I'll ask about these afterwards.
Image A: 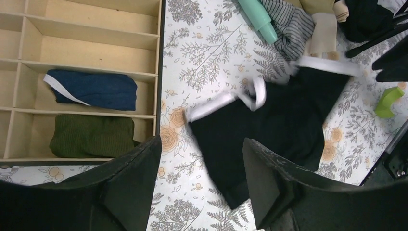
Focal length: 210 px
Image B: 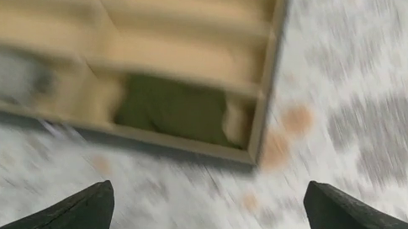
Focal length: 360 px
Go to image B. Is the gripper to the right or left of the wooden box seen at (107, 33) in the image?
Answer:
right
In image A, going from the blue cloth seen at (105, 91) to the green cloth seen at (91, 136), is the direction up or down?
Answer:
down
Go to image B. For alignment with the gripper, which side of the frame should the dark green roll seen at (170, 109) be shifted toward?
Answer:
right
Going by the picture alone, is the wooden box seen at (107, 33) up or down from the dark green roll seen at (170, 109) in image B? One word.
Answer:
up
